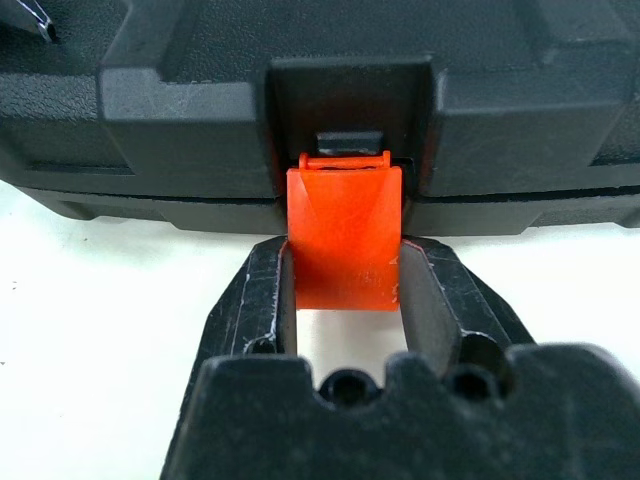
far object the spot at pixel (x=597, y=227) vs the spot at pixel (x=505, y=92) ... the spot at pixel (x=597, y=227)
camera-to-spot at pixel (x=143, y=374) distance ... 11.3 centimetres
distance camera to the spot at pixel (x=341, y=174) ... 9.8 centimetres
